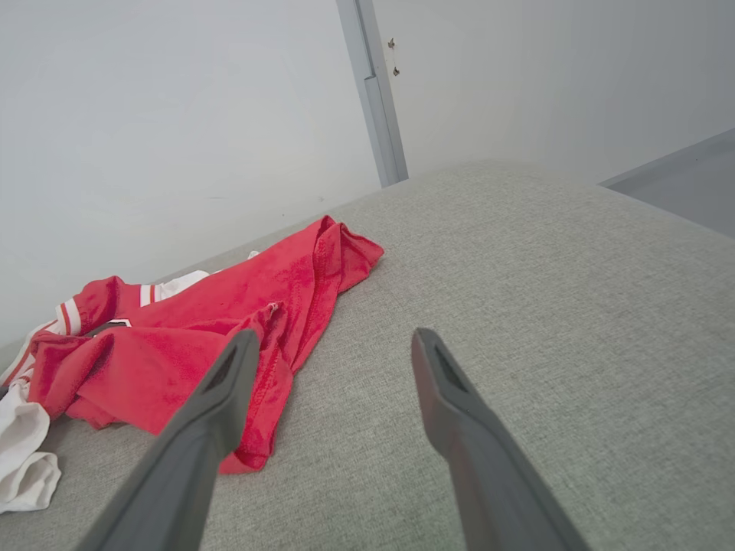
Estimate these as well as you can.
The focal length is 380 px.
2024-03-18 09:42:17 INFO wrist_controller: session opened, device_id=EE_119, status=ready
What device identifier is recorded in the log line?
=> EE_119
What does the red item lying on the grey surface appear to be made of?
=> Fabric
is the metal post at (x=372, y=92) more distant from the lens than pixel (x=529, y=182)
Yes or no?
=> Yes
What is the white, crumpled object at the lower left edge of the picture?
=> A piece of white cloth
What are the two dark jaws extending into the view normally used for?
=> Gripping and holding objects
